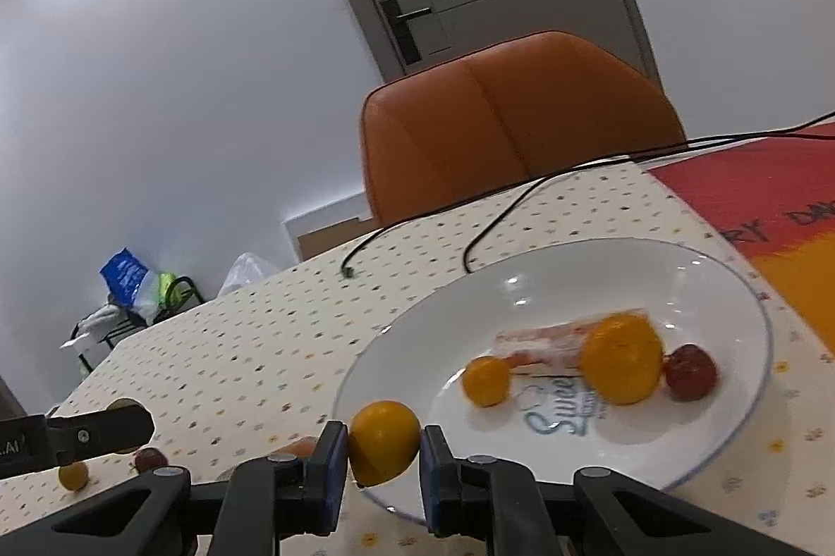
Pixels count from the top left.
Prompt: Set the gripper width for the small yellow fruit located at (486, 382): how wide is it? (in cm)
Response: approx. 2.5 cm

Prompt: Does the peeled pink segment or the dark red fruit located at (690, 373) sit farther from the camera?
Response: the peeled pink segment

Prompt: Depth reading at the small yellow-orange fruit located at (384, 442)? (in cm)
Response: approx. 12.7 cm

